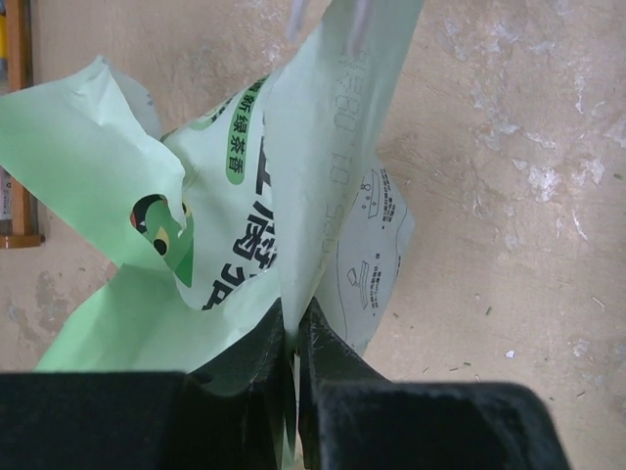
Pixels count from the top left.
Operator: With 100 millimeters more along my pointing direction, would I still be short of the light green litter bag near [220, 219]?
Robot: nope
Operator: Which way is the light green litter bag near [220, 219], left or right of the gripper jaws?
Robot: left
